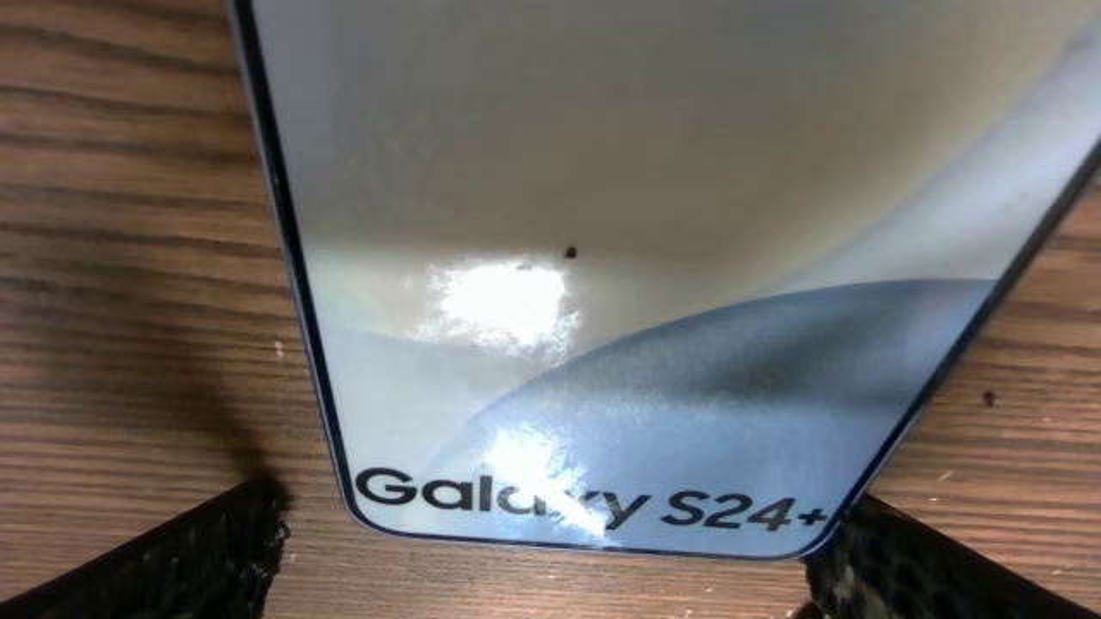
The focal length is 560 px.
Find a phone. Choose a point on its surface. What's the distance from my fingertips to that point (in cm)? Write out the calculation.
Where the fingertips would meet: pixel (546, 508), depth ≈ 9.5 cm
Phone: pixel (666, 220), depth ≈ 5.6 cm
Ahead = object depth - fingertip depth = 5.6 - 9.5 = -3.9 cm
Right of the fingertips ≈ 1.2 cm
Down from the fingertips ≈ -4.3 cm
Total distance = √(ahead² + right² + down²) = √((-3.9)² + 1.2² + (-4.3)²) = 5.9 cm
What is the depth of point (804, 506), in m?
0.082
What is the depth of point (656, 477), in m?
0.079
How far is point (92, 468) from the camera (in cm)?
8.8
